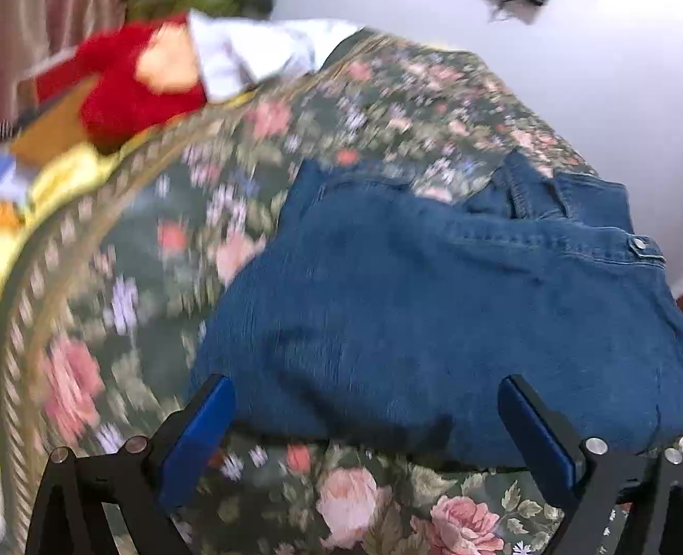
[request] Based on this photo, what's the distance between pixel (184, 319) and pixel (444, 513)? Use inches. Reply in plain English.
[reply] From pixel (184, 319) to pixel (444, 513) it is 7.4 inches.
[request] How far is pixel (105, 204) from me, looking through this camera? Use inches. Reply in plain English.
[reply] The distance from the camera to pixel (105, 204) is 6.4 inches.
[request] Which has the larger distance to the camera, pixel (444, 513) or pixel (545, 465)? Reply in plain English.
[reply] Comparing pixel (444, 513) with pixel (545, 465), the object at greater depth is pixel (444, 513).
